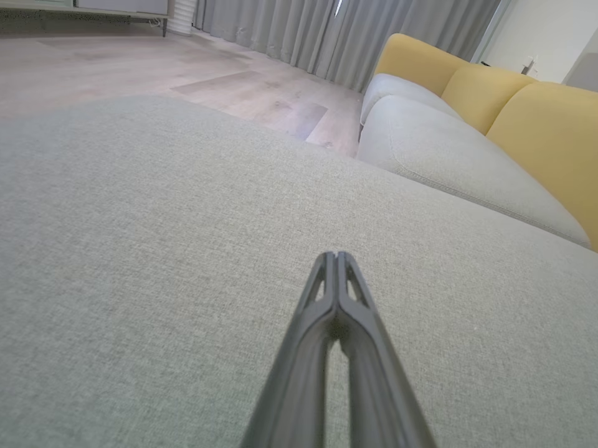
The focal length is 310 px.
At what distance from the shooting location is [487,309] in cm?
22.8

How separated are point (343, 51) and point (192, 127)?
137.20 inches

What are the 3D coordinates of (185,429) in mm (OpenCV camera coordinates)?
(-50, 91, 134)

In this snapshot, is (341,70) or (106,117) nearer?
(106,117)

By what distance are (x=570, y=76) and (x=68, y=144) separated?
6.906 ft

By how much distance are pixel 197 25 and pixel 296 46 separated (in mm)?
1110

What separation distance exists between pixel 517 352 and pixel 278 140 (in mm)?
354

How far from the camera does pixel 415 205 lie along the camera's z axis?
350mm

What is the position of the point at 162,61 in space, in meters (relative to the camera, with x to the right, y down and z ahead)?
(-0.844, -1.013, 2.003)

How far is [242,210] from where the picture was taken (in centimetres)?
25.2

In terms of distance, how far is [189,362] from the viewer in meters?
0.15

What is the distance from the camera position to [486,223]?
370mm

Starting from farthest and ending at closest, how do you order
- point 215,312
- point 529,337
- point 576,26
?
point 576,26
point 529,337
point 215,312

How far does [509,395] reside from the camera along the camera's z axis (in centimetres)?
17.4

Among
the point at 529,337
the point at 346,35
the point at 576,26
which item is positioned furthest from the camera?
the point at 346,35

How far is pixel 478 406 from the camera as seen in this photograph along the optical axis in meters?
0.17

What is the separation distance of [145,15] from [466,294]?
9.512 ft

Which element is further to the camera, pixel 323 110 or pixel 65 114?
pixel 323 110

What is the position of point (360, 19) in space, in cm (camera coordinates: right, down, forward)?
(63.6, -212.4, 313.8)

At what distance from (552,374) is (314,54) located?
3767 millimetres

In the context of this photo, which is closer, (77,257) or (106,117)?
(77,257)

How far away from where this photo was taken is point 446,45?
10.005 ft

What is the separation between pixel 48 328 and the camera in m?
0.15
